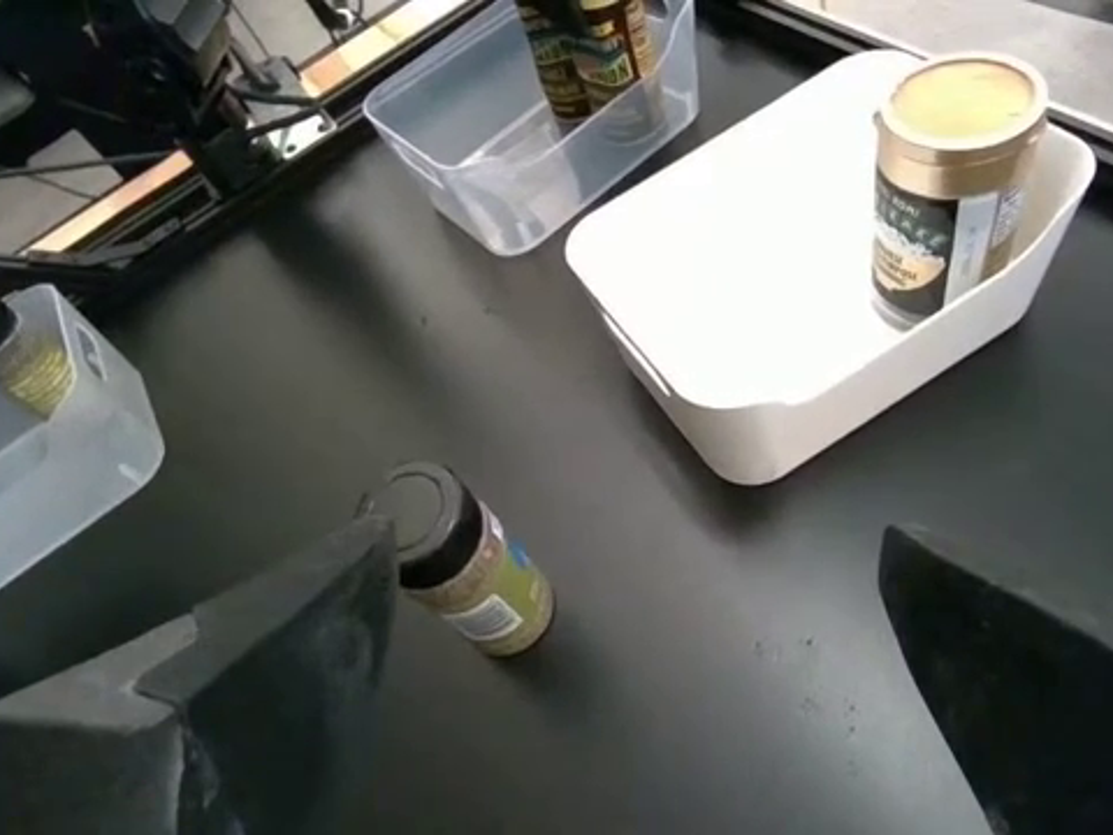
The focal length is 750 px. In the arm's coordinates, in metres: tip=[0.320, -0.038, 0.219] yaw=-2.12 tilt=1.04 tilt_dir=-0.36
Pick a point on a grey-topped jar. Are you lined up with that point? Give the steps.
Grey-topped jar: pixel (460, 560)
Going straight down, the gripper lands at: (788, 820)
Error right in the picture: about -0.095 m
Error up in the picture: about 0.075 m
Picture right, in the arm's axes = (cos(yaw), sin(yaw)) = (cos(-2.12), sin(-2.12)) = (-0.522, -0.853)
Picture up, in the arm's axes = (-sin(yaw), cos(yaw)) = (0.853, -0.522)
Move = error right * picture right + error up * picture up = -0.095 * (-0.522, -0.853) + 0.075 * (0.853, -0.522) = (0.114, 0.042) m
New position = tip + move = (0.320, -0.038) + (0.114, 0.042) = (0.434, 0.004) m
Length of the move = sqrt(0.114^2 + 0.042^2) = 0.121 m
Lined up (within 0.02 m)? 0.121 >= 0.02, so no
